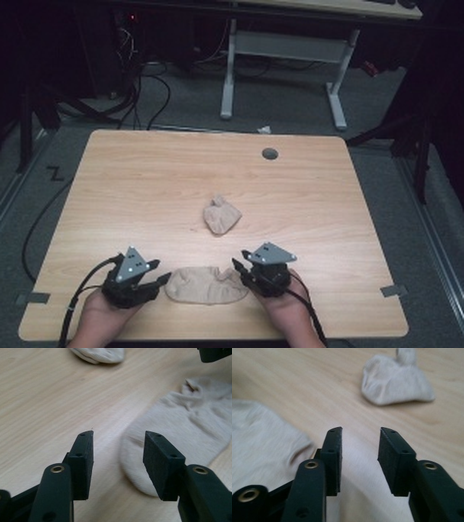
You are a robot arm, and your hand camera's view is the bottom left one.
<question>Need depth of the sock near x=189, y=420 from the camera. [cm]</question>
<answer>~17.8cm</answer>
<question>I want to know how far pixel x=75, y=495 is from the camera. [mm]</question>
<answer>~77mm</answer>
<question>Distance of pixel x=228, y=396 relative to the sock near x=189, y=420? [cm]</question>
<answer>~7.6cm</answer>
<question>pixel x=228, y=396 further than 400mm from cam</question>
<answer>no</answer>
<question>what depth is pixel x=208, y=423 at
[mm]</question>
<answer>~176mm</answer>
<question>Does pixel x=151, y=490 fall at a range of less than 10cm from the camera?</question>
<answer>no</answer>
